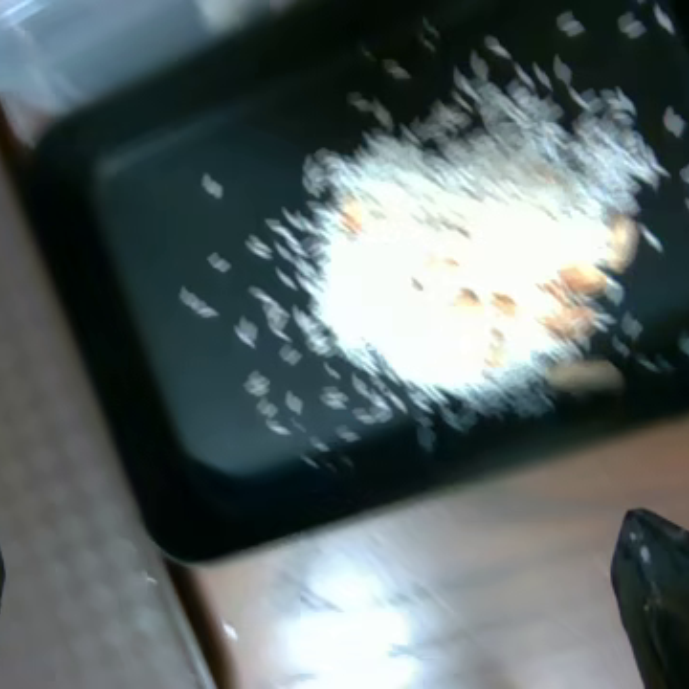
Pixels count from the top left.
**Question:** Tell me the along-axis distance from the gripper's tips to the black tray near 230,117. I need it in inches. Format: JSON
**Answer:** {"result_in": 8.5}

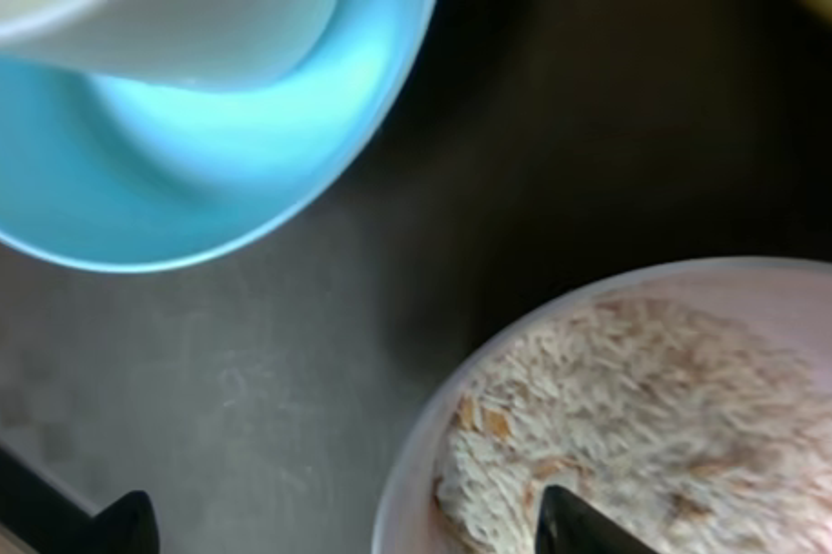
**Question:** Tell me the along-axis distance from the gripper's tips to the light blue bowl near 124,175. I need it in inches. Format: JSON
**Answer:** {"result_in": 3.0}

